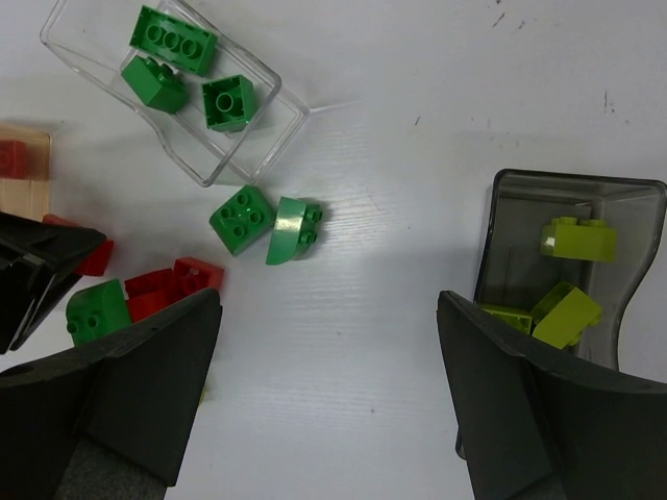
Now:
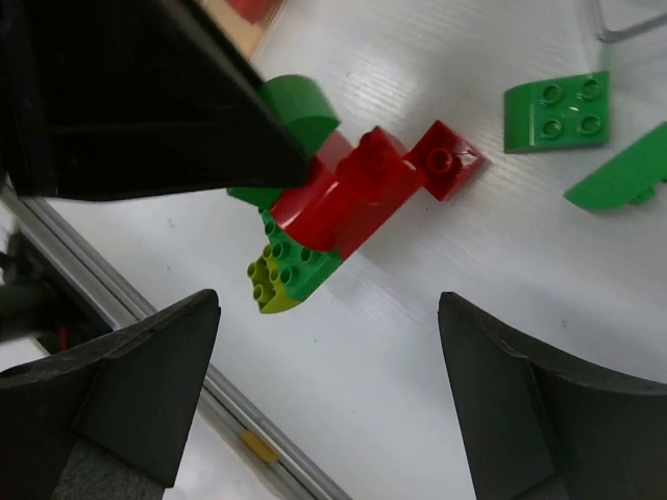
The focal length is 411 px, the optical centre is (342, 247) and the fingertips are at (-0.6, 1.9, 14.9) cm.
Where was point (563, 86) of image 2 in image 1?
[229, 206]
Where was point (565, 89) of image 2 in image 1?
[231, 207]
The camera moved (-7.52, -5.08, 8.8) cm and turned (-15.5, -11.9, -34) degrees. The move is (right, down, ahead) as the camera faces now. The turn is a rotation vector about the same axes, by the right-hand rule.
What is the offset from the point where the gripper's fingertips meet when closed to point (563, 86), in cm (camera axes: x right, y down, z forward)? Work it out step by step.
Same point in image 1: (229, 206)
Lens distortion: small
Corrected for the turn = (229, 206) rotated by (15.5, 11.9, 34) degrees = (385, 61)
Disparity in x = 385 - 563 = -178 px
Pixels from centre = 385 - 342 = 43 px
Depth = (focal length * move right - pixels from centre * move ahead) / disparity = (411 * (-7.52) - 43 * 8.8) / (-178) = (-3090.72 - 378.4) / (-178) = -3469.12 / (-178) = 19.5 cm
Right of the camera = (x - centre x) * depth / focal length = (563 - 342) * 19.5 / 411 = 10.5 cm
Down from the camera = (y - centre y) * depth / focal length = (86 - 247) * 19.5 / 411 = -7.6 cm
Offset = (right, down, depth) - fingertips = (10.5, -7.6, 19.5) - (-0.6, 1.9, 14.9) = (11.1, -9.5, 4.6) cm
Would the fingertips close on that exact spot? no
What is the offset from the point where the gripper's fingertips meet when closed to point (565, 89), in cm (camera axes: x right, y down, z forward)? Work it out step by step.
Same point in image 1: (231, 207)
Lens distortion: small
Corrected for the turn = (231, 207) rotated by (15.5, 11.9, 34) degrees = (386, 63)
Disparity in x = 386 - 565 = -179 px
Pixels from centre = 386 - 342 = 44 px
Depth = (focal length * move right - pixels from centre * move ahead) / disparity = (411 * (-7.52) - 44 * 8.8) / (-179) = (-3090.72 - 387.2) / (-179) = -3477.92 / (-179) = 19.4 cm
Right of the camera: about 10.7 cm
Down from the camera: about -7.6 cm
Offset = (right, down, depth) - fingertips = (10.7, -7.6, 19.4) - (-0.6, 1.9, 14.9) = (11.3, -9.5, 4.5) cm
Would the fingertips close on that exact spot? no
